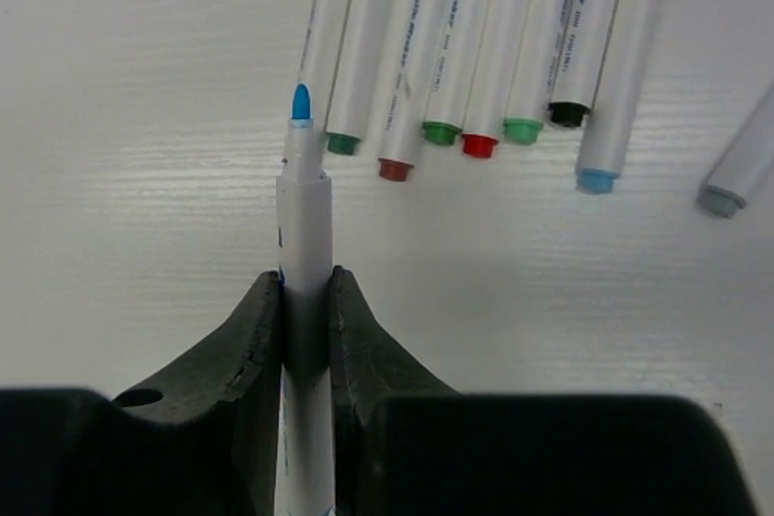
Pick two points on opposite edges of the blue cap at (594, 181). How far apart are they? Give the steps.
Real size ~ 1.2 cm
Endpoints: (577, 179), (614, 184)
Apparent size = sqrt((614 - 577)**2 + (184 - 179)**2) = 37 px
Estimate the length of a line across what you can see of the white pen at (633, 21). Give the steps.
Real size ~ 1.3 cm
Endpoints: (614, 17), (653, 26)
Apparent size = sqrt((653 - 614)**2 + (26 - 17)**2) = 40 px
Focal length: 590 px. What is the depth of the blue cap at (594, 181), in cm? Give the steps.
Distance from the camera = focal length * real size / apparent size = 590 * 1.2 / 37 = 19.1 cm
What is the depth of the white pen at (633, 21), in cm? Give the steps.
Distance from the camera = focal length * real size / apparent size = 590 * 1.3 / 40 = 19.2 cm
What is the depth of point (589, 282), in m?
0.201
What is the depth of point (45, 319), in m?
0.248
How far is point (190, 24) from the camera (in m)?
0.231
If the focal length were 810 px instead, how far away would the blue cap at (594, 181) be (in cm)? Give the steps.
Distance from the camera = focal length * real size / apparent size = 810 * 1.2 / 37 = 26.3 cm
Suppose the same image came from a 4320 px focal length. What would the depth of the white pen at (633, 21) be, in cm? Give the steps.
Distance from the camera = focal length * real size / apparent size = 4320 * 1.3 / 40 = 140.4 cm
